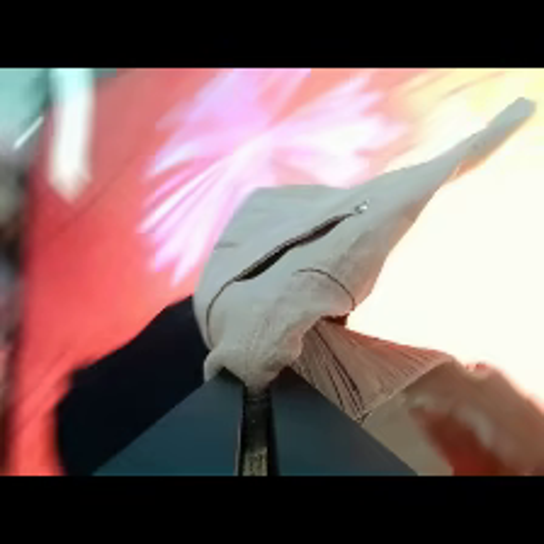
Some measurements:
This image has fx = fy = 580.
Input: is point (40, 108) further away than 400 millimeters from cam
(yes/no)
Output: Yes.
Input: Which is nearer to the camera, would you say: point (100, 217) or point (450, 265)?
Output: point (450, 265)
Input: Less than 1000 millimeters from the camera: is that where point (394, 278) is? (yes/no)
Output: Yes.
